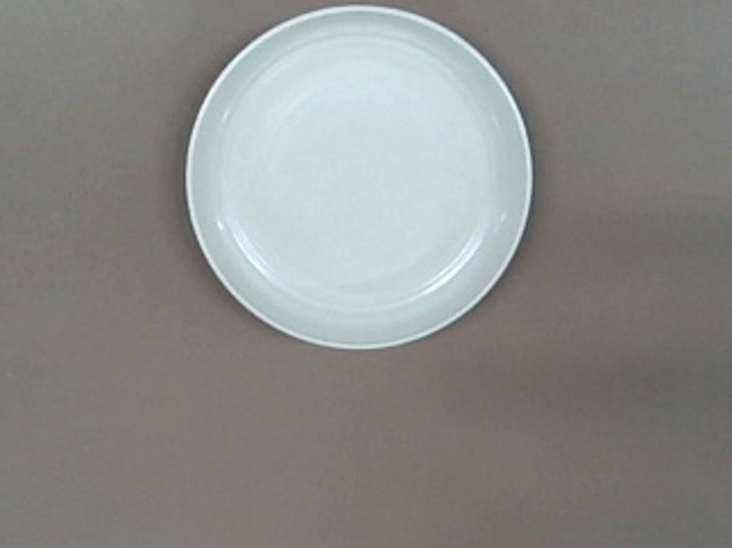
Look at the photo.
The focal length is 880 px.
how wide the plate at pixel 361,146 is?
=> Approx. 198 mm
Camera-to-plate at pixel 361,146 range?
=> Approx. 516 mm
